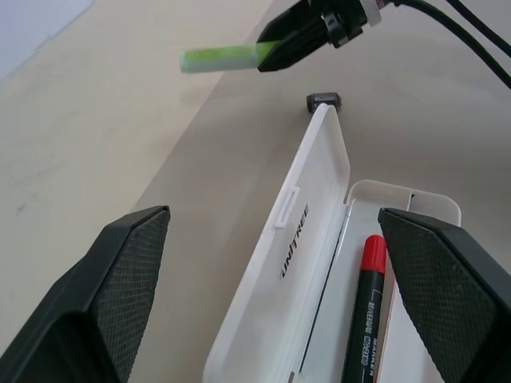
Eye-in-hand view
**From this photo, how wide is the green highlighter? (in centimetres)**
1.8

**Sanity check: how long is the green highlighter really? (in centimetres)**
7.6

